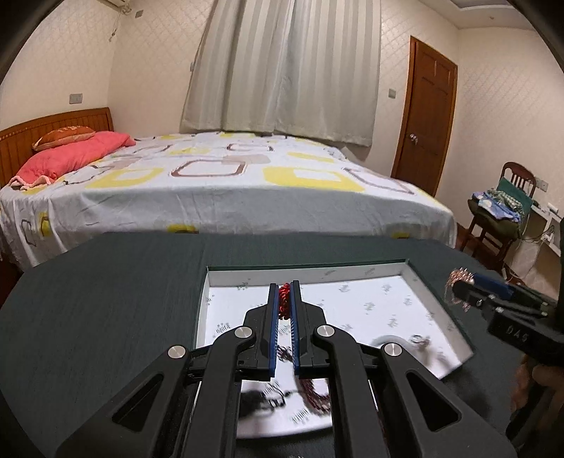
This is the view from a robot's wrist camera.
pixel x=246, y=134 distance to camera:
1.585 m.
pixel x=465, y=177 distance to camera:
1.745 m.
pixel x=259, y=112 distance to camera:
1.526 m.
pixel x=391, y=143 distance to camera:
1.853 m.
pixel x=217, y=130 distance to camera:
1.585 m.
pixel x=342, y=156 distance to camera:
1.364 m.
